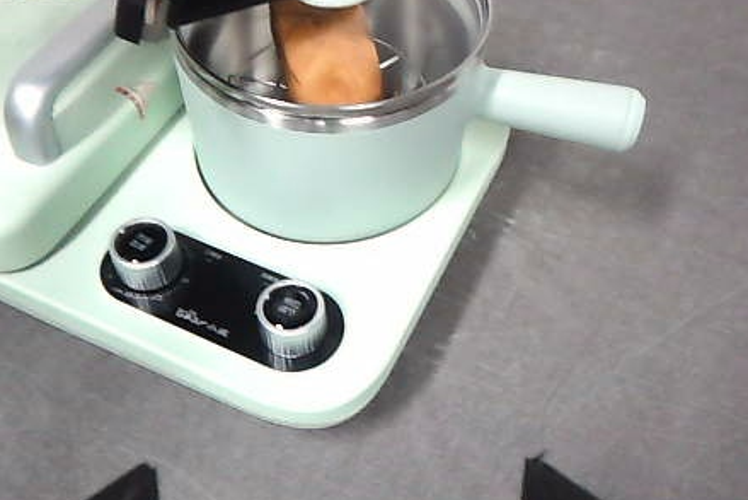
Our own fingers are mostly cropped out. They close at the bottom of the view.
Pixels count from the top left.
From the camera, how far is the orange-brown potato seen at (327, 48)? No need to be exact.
Maybe 0.37 m.

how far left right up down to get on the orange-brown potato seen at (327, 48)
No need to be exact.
Adjust 0.01 m to the left and 0.05 m up.

